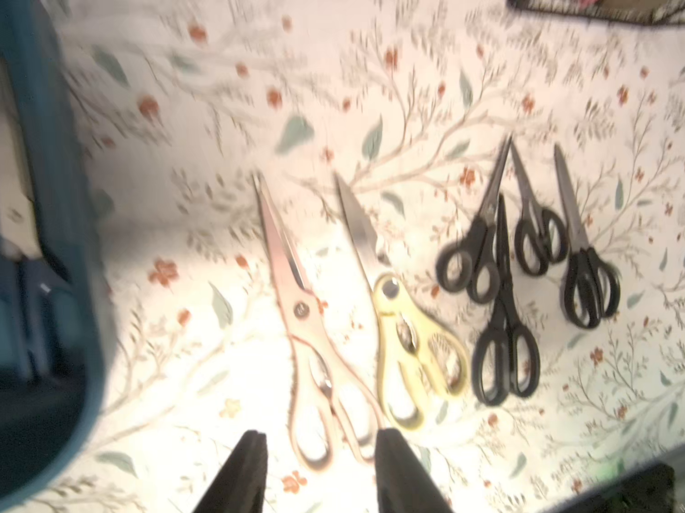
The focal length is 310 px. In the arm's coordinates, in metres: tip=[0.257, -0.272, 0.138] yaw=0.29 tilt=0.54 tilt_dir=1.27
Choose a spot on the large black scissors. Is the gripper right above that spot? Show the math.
Large black scissors: pixel (470, 250)
Spot straight below the gripper: (260, 343)
Gap right in the image ≈ 0.174 m
Gap up in the image ≈ 0.060 m
Image right, in the arm's axes = (cos(yaw), sin(yaw)) = (cos(0.29), sin(0.29)) = (0.958, 0.286)
Image up, in the arm's axes = (-sin(yaw), cos(yaw)) = (-0.286, 0.958)
Move = gap right * image right + gap up * image up = 0.174 * (0.958, 0.286) + 0.060 * (-0.286, 0.958) = (0.150, 0.107) m
Goal = tip + move = (0.257, -0.272) + (0.150, 0.107) = (0.407, -0.165) m
Distance to move = sqrt(0.150^2 + 0.107^2) = 0.184 m
Lined up (within 0.02 m)? 0.184 >= 0.02, so no
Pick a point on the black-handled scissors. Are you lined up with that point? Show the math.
Black-handled scissors: pixel (503, 333)
Spot straight below the gripper: (260, 343)
Gap right in the image ≈ 0.215 m
Gap up in the image ≈ -0.009 m, after correcting for the viewing angle (in raw pixels, the point is above the landing spot)
Image right, in the arm's axes = (cos(yaw), sin(yaw)) = (cos(0.29), sin(0.29)) = (0.958, 0.286)
Image up, in the arm's axes = (-sin(yaw), cos(yaw)) = (-0.286, 0.958)
Move = gap right * image right + gap up * image up = 0.215 * (0.958, 0.286) + (-0.009) * (-0.286, 0.958) = (0.209, 0.053) m
Goal = tip + move = (0.257, -0.272) + (0.209, 0.053) = (0.466, -0.219) m
Distance to move = sqrt(0.209^2 + 0.053^2) = 0.216 m
Lined up (within 0.02 m)? 0.216 >= 0.02, so no
